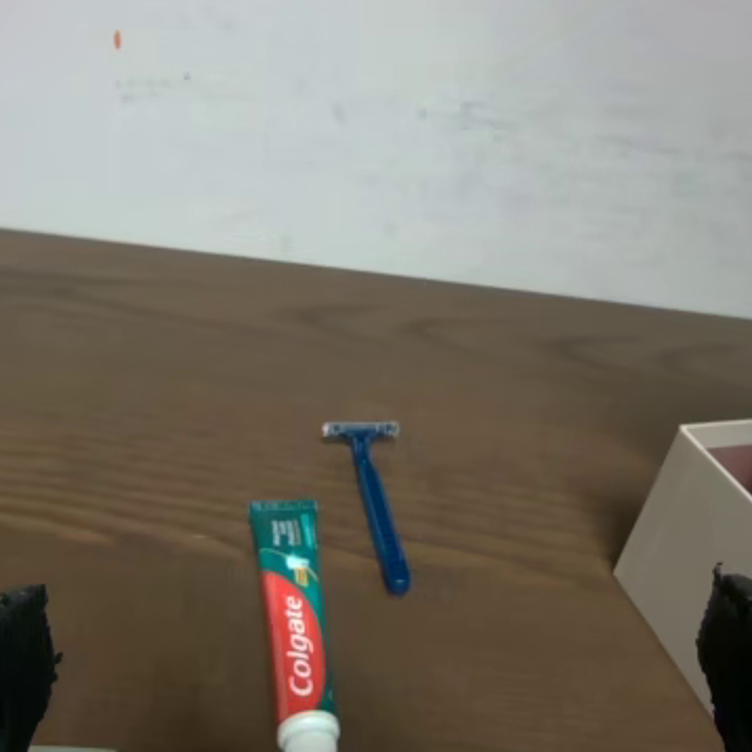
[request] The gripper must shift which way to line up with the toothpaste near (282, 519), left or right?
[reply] left
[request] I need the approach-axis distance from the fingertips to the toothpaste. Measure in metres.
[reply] 0.192 m
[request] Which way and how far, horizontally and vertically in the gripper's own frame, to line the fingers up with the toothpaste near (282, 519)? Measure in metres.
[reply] left: 0.039 m, down: 0.133 m
